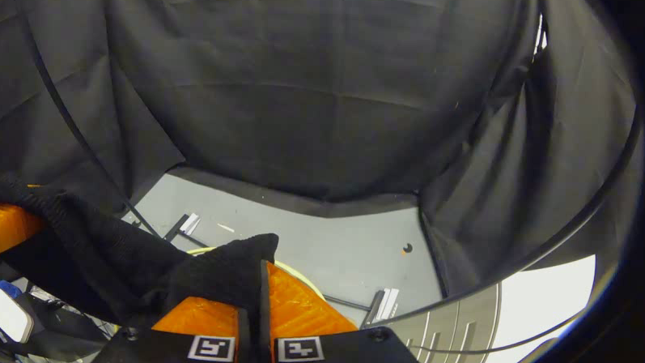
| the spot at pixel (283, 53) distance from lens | 65.9 cm |
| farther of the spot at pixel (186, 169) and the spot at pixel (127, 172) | the spot at pixel (186, 169) |
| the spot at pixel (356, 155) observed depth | 93.6 cm |
